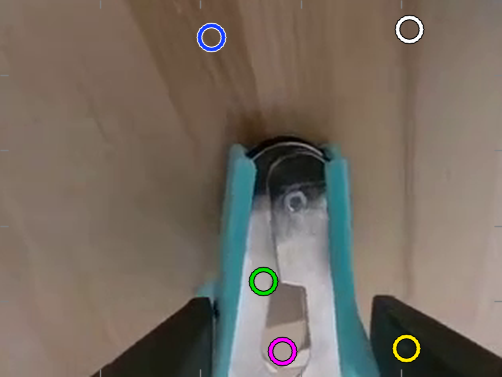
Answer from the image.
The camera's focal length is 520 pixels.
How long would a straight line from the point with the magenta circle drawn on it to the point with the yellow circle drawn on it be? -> Roughly 1.1 inches.
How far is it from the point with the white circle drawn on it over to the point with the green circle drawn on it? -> Roughly 2.1 inches.
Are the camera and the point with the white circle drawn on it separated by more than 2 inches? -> Yes.
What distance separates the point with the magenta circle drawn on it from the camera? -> Roughly 4.1 inches.
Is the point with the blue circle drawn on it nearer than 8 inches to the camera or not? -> Yes.
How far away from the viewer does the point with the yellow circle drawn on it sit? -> Roughly 3.4 inches.
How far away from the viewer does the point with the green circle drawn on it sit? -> Roughly 4.1 inches.
